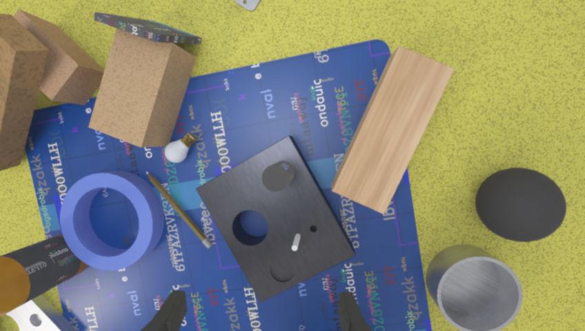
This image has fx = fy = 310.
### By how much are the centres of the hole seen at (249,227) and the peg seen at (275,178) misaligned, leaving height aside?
About 6.5cm.

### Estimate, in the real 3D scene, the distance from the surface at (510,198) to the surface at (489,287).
About 11.8cm.

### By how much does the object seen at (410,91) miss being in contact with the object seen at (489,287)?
About 8.1cm.

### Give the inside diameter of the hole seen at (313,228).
About 0.7cm.

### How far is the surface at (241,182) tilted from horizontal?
About 0°.

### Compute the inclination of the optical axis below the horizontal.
About 82°.

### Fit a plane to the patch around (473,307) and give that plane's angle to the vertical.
About 89°.

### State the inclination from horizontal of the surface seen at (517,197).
About 37°.

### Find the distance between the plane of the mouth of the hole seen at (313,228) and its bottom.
About 1.4cm.

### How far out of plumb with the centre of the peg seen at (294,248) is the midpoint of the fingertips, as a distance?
About 2.2cm.

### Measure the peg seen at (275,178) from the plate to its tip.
About 4.8cm.

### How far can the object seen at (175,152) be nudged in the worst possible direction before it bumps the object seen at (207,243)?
About 3.0cm.

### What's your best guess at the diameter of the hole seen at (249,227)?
About 3.7cm.

